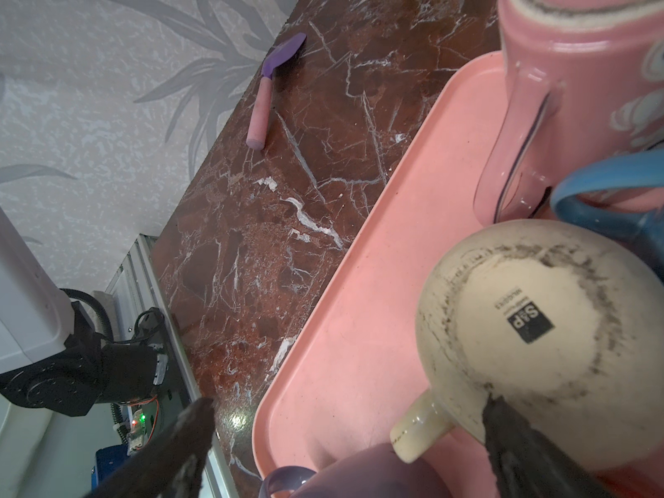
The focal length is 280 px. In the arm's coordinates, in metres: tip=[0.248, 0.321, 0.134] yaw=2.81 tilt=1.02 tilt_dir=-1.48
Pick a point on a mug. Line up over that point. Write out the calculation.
Mug: pixel (620, 71)
Going straight down, the gripper lands at: (409, 402)
Offset right in the picture ≈ 0.104 m
Offset up in the picture ≈ 0.099 m
Picture right, in the arm's axes = (cos(yaw), sin(yaw)) = (cos(2.81), sin(2.81)) = (-0.946, 0.326)
Picture up, in the arm's axes = (-sin(yaw), cos(yaw)) = (-0.326, -0.946)
Move = offset right * picture right + offset up * picture up = 0.104 * (-0.946, 0.326) + 0.099 * (-0.326, -0.946) = (-0.131, -0.060) m
Target = tip + move = (0.248, 0.321) + (-0.131, -0.060) = (0.117, 0.261) m
Length of the move = sqrt((-0.131)^2 + (-0.060)^2) = 0.144 m
Lined up before moving (within 0.02 m)? 0.144 >= 0.02, so no
